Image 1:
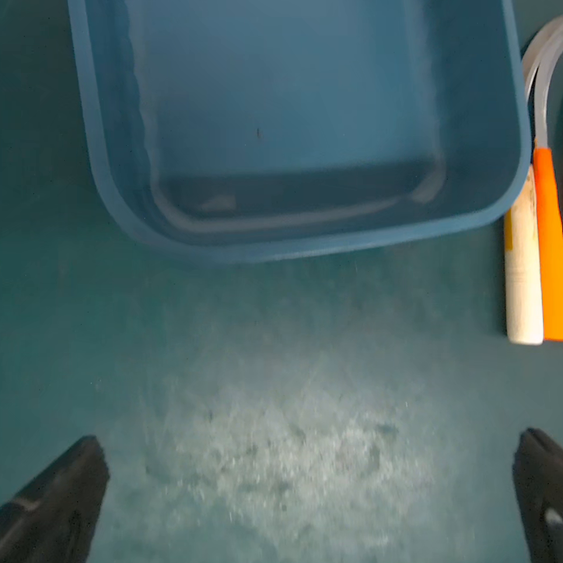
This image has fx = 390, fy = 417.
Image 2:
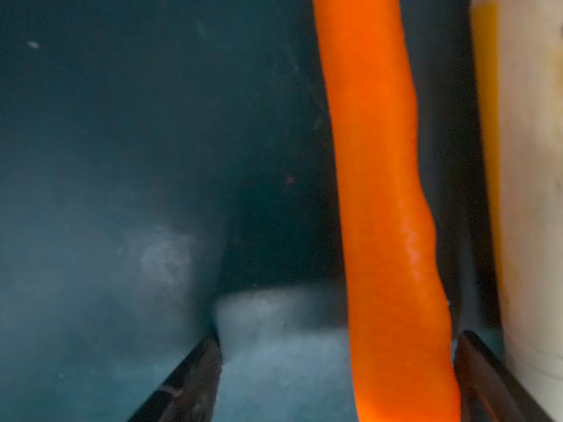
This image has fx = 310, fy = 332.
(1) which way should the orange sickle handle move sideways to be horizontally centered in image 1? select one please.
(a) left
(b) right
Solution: a
